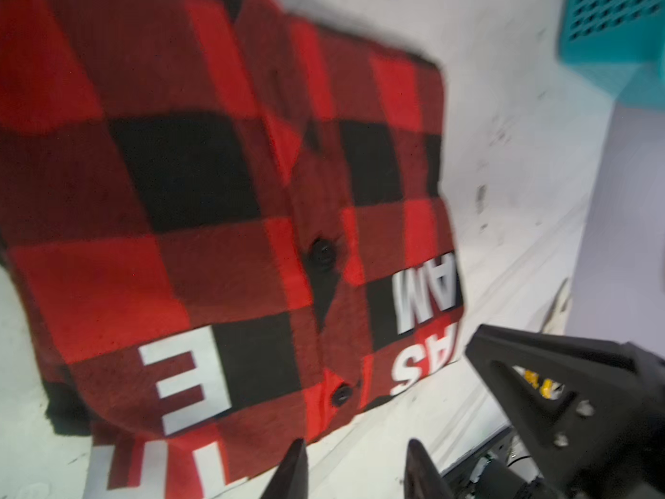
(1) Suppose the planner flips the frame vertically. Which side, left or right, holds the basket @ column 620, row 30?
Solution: right
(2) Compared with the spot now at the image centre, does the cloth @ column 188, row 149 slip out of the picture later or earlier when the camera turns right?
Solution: earlier
